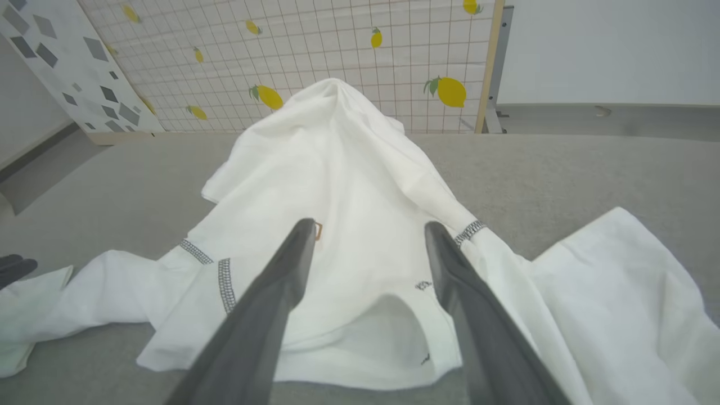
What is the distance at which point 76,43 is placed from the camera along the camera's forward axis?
0.946m

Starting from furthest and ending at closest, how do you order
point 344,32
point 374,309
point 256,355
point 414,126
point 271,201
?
point 414,126, point 344,32, point 271,201, point 374,309, point 256,355

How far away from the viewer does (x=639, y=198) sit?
0.809ft

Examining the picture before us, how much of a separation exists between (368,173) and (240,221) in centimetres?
13.5

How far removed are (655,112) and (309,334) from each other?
1287 millimetres

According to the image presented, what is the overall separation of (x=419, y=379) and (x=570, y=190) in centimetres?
22.4

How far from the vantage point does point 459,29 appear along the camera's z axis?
2.238 feet

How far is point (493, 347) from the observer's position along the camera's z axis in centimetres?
6.3

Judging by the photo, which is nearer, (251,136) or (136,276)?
(136,276)

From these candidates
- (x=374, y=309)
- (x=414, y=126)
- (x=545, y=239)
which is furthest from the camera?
(x=414, y=126)

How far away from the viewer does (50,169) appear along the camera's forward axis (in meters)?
1.325

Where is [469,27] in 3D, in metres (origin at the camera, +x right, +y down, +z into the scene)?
(0.269, -0.429, 0.674)

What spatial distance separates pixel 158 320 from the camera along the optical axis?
0.215 m

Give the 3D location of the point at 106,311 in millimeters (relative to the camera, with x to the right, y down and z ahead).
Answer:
(-210, 91, 220)

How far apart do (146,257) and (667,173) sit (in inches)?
20.93

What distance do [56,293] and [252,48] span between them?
0.806 meters

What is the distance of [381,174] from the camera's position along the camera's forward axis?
27.5 centimetres

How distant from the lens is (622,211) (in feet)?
0.662

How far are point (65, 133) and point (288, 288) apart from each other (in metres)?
2.337

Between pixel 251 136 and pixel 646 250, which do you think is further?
pixel 251 136

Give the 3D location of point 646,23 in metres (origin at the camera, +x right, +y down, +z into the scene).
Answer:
(0.788, -0.492, 0.716)

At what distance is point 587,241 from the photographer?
0.203 m

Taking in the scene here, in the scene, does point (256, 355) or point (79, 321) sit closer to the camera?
point (256, 355)
